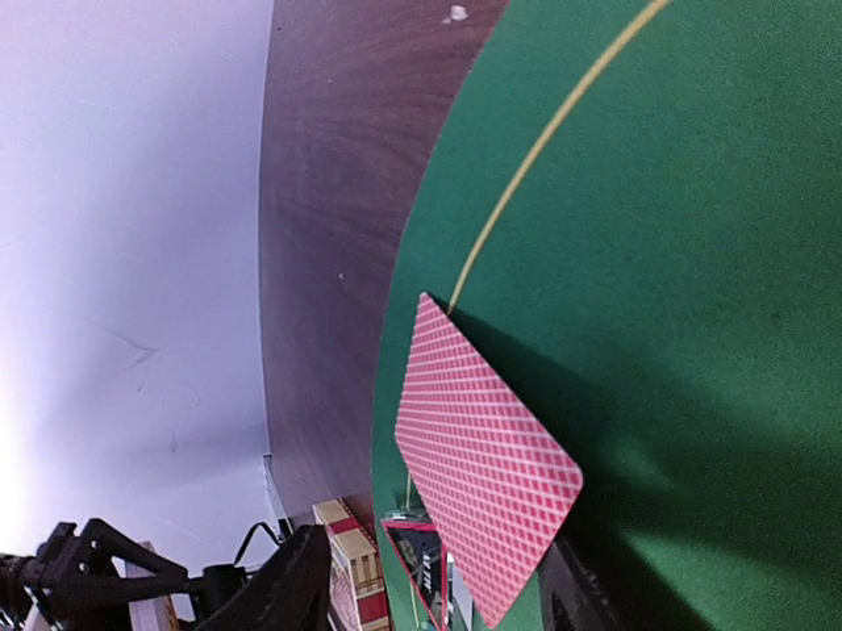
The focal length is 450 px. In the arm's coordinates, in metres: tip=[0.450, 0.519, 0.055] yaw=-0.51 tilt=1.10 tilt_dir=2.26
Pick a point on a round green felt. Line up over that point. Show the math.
Round green felt: at (653, 295)
Going straight down, the gripper lands at: (494, 530)
Error right in the image ≈ 0.032 m
Error up in the image ≈ 0.058 m
Image right, in the arm's axes = (cos(yaw), sin(yaw)) = (cos(-0.51), sin(-0.51)) = (0.873, -0.488)
Image up, in the arm's axes = (-sin(yaw), cos(yaw)) = (0.488, 0.873)
Move = error right × image right + error up × image up = 0.032 × (0.873, -0.488) + 0.058 × (0.488, 0.873) = (0.056, 0.035) m
New position = tip + move = (0.450, 0.519) + (0.056, 0.035) = (0.506, 0.554) m
Distance to move = √(0.056² + 0.035²) = 0.066 m
Already lined up (within 0.02 m)? 0.066 ≥ 0.02, so no
